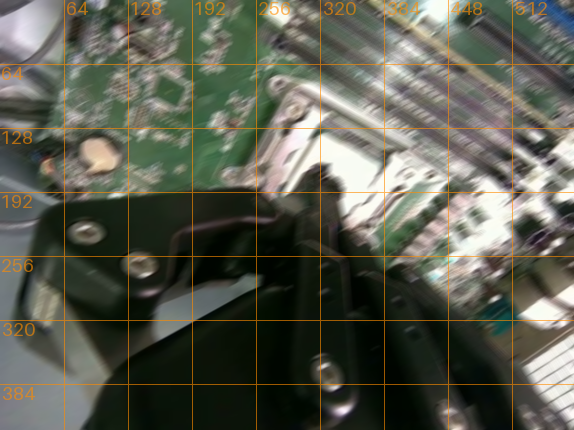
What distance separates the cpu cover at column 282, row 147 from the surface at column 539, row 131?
0.128 meters
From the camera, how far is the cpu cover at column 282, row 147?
0.188 meters
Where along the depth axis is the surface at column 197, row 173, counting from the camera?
0.206 meters
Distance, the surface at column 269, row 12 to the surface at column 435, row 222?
0.140 meters
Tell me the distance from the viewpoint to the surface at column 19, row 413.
0.132 meters
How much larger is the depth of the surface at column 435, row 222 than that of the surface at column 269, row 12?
0.062 meters
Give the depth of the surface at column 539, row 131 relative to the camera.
0.180 meters
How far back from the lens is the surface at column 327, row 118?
0.183 meters
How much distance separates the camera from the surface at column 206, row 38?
0.169 meters
